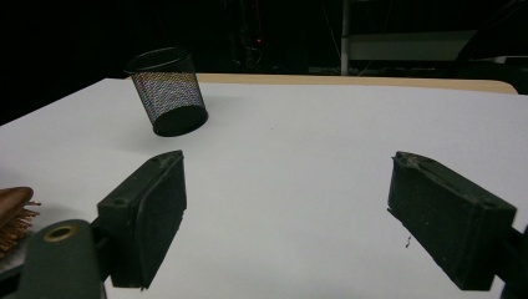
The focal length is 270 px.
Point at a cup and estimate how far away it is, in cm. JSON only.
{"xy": [168, 90], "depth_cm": 33.8}
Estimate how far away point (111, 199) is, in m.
0.06
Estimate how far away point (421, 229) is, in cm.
8.1
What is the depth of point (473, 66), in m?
0.90
